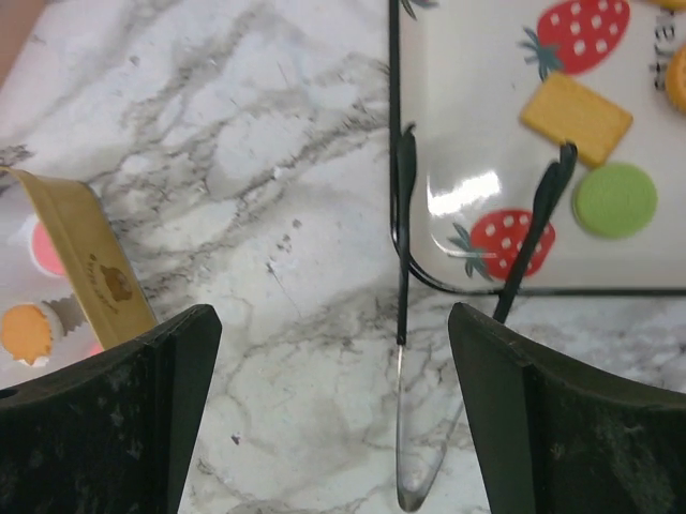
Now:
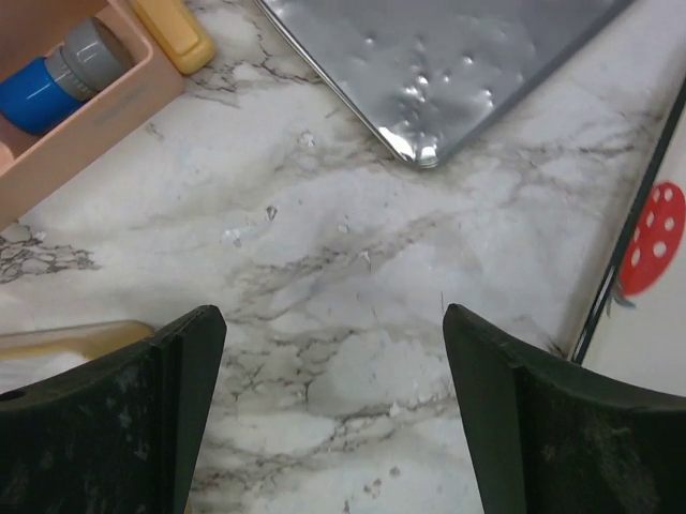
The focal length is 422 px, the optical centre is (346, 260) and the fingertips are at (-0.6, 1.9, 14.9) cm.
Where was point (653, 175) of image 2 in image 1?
out of view
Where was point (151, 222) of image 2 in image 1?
[57, 105]
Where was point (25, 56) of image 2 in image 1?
out of view
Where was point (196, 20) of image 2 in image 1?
out of view
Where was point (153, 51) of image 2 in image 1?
out of view
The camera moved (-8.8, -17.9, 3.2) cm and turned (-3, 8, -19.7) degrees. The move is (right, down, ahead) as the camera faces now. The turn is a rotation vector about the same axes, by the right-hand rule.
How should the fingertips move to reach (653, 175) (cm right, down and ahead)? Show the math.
In image 1: out of view, so can't triangulate
Depth by eye ≈ 21.9 cm
Right of the camera ≈ 16.2 cm
Down from the camera ≈ -4.5 cm
From the fingertips = (right, down, depth) - fingertips = (16.2, -4.5, 21.9) - (-0.6, 1.9, 14.9) = (16.8, -6.4, 7.0) cm
Would the fingertips close on that exact spot? no
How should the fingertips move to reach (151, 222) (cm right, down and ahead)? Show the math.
In image 1: (57, 105)
Lens distortion: small
Corrected for the turn = (57, 105) rotated by (3, -8, 19.7) degrees = (38, -51)
Shift in y = -51 - 222 = -273 px
Pixels from centre = -51 - 260 = -311 px
Depth = (focal length · move down - pixels from centre · move ahead) / shift = (422 · (-17.9) - (-311) · 3.2) / (-273) = (-7553.8 - (-995.2)) / (-273) = -6558.6 / (-273) = 24.0 cm
Right of the camera = (x - centre x) · depth / focal length = (151 - 346) · 24.0 / 422 = -11.1 cm
Down from the camera = (y - centre y) · depth / focal length = (222 - 260) · 24.0 / 422 = -2.2 cm
From the fingertips = (right, down, depth) - fingertips = (-11.1, -2.2, 24.0) - (-0.6, 1.9, 14.9) = (-10.5, -4.1, 9.1) cm
Would the fingertips close on that exact spot? no
